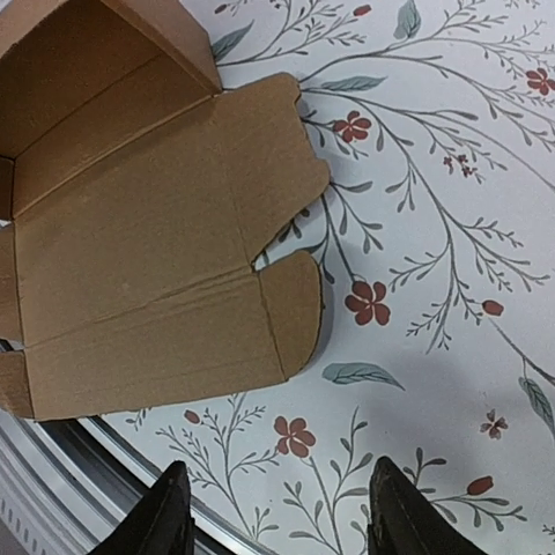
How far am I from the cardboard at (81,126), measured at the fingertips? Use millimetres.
227 mm

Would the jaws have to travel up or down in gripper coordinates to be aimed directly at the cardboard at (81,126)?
up

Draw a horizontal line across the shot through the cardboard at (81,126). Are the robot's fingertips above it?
no

